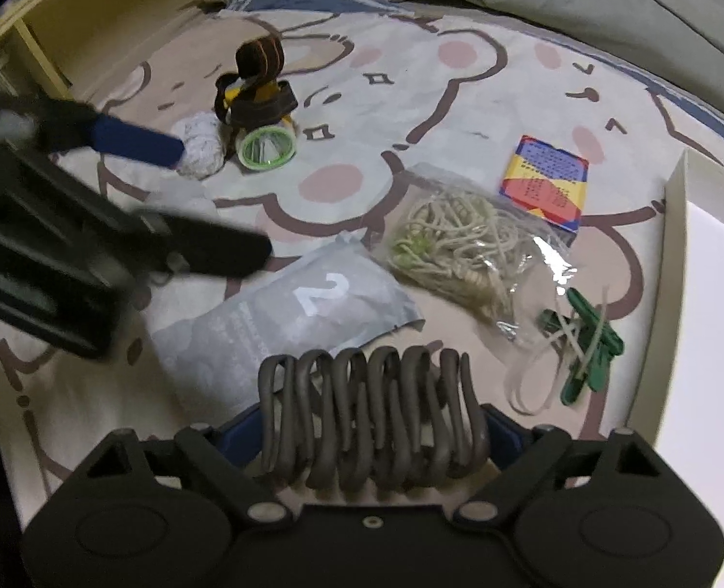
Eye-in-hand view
the point at [529, 201] depth from viewpoint - 214 mm
the point at [329, 269] depth from viewpoint - 204 mm
the point at [438, 272] depth from viewpoint - 198 mm
the point at [592, 459] depth from viewpoint - 72 mm
the point at [512, 238] depth from viewpoint - 191 mm
the point at [250, 365] depth from viewpoint - 176 mm
the point at [146, 305] z distance from camera - 237 mm
the point at [592, 459] / the point at [438, 272] distance - 138 mm
